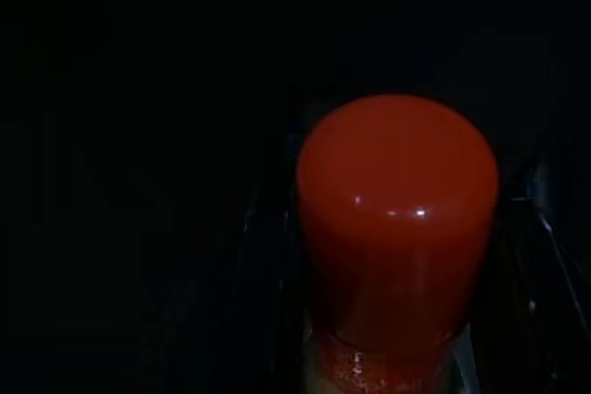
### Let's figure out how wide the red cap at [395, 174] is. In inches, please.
I'd estimate 0.9 in.

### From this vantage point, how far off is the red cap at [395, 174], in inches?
Roughly 2.8 in from the viewpoint.

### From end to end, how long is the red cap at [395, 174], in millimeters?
Estimated 35 mm.

